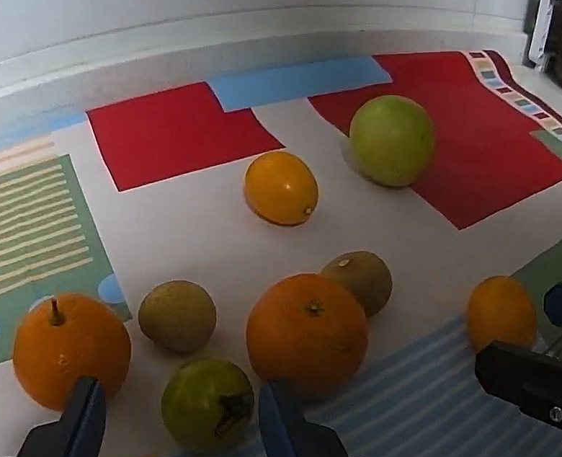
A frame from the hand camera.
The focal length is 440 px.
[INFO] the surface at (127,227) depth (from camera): 8 inches
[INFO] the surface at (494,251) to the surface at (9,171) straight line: 11 inches
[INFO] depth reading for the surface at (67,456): 3 inches
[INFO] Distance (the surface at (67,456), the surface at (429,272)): 7 inches
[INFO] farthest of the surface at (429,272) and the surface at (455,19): the surface at (455,19)
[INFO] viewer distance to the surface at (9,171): 9 inches
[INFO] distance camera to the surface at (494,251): 9 inches
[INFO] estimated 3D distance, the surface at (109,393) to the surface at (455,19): 20 inches
